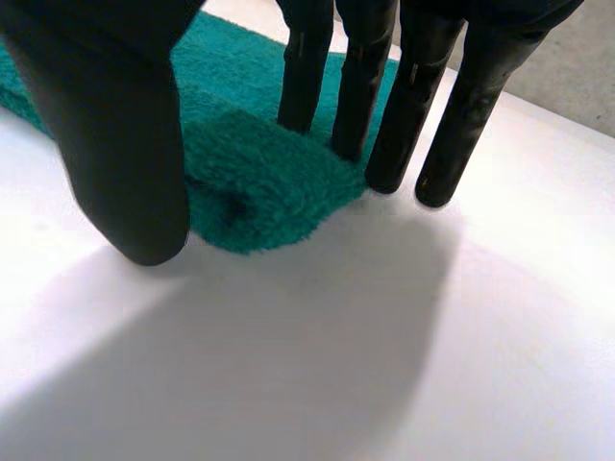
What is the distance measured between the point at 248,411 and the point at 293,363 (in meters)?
0.029

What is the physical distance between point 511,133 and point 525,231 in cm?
20.9

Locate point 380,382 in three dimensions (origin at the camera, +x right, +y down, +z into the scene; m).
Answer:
(0.036, 0.074, 0.179)

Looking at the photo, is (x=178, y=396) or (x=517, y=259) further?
(x=517, y=259)

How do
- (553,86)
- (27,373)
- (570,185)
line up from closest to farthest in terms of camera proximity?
1. (27,373)
2. (570,185)
3. (553,86)

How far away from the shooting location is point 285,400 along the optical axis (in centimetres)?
16.3

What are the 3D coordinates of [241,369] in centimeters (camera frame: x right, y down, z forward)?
(-2.8, 6.3, 16.8)

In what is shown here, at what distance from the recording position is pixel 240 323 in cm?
18.3

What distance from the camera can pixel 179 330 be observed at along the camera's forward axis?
0.173 metres

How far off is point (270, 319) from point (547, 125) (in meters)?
0.507

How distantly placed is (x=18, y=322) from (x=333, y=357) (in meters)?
0.139

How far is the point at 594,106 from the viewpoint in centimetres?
55.6

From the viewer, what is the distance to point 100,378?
5.98 inches

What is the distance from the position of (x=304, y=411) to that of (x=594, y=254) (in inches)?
10.52

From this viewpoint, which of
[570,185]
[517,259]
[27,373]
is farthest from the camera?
[570,185]

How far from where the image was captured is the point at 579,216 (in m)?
0.330

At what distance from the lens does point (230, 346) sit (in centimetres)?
17.4

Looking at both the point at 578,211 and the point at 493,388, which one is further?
the point at 578,211

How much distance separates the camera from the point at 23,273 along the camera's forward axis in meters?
0.174

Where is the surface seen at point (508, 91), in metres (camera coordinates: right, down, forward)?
(0.328, -0.217, 0.601)

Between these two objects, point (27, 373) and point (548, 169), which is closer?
point (27, 373)

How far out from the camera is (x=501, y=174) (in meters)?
0.358
